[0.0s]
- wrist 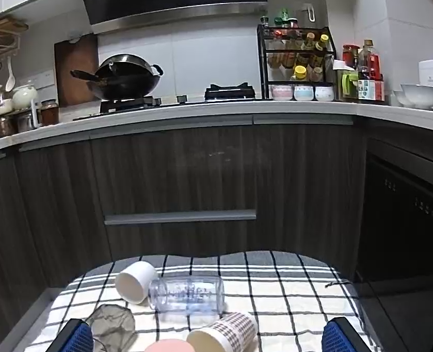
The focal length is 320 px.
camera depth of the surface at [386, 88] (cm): 111.3
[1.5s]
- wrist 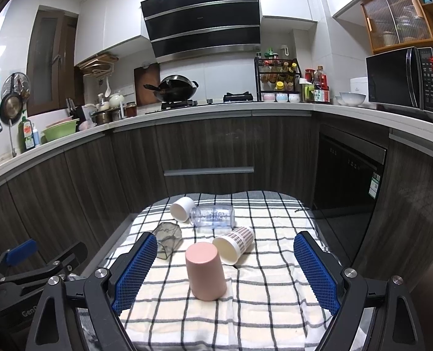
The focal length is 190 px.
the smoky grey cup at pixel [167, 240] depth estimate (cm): 45.6
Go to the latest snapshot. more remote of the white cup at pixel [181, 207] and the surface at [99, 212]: surface at [99, 212]
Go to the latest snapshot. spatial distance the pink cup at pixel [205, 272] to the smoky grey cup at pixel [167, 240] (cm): 19.9
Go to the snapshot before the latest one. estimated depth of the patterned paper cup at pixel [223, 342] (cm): 35.6
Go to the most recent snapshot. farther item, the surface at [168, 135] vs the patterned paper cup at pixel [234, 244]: surface at [168, 135]
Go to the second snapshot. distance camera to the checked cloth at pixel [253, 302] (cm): 29.4
